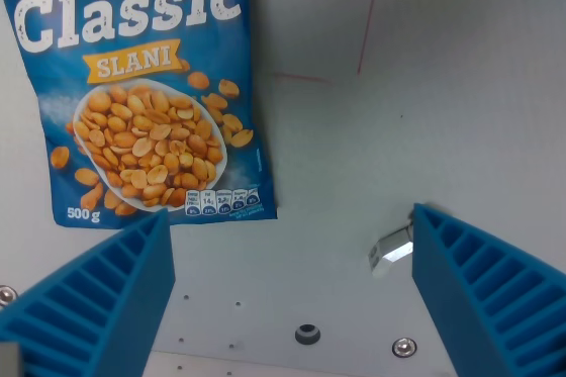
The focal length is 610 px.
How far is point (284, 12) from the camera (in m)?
0.341
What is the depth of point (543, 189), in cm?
39.0
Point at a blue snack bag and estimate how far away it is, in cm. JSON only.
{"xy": [128, 17], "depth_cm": 31.4}
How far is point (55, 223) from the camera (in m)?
0.401
